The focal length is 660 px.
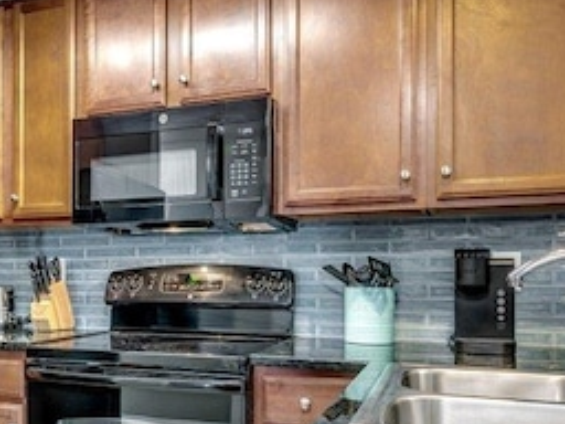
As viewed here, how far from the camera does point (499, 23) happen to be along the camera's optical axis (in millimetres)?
2173

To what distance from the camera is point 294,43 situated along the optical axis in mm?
2312

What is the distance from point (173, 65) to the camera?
2400 millimetres

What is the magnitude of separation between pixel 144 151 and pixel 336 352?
3.14 feet

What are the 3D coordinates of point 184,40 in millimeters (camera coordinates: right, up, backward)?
(-363, 605, -2400)

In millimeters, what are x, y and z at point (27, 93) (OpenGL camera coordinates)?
(-1012, 470, -2532)

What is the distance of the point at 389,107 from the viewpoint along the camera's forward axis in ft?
7.31

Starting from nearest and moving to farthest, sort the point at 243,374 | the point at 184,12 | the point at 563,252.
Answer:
1. the point at 563,252
2. the point at 243,374
3. the point at 184,12

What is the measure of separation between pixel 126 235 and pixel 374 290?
1030 millimetres

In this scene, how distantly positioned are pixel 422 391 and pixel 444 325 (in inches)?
31.1

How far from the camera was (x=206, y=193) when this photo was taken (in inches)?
88.9

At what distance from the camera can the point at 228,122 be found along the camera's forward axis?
228 centimetres

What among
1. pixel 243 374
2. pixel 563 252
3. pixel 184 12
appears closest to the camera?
pixel 563 252

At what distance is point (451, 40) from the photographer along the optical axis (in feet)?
7.21

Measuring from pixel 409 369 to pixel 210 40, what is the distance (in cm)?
131

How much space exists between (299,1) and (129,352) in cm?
129

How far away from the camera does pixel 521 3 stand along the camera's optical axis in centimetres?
217

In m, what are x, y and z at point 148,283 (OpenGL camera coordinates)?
(-0.54, -0.29, -2.60)

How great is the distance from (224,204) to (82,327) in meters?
0.94

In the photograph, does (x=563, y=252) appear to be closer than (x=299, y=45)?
Yes

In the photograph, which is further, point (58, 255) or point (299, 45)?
point (58, 255)

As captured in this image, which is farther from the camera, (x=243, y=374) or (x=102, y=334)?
(x=102, y=334)

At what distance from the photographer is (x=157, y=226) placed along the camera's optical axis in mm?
2450
